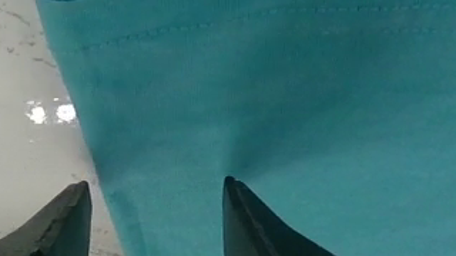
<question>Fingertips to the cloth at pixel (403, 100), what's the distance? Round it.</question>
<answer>7 centimetres</answer>
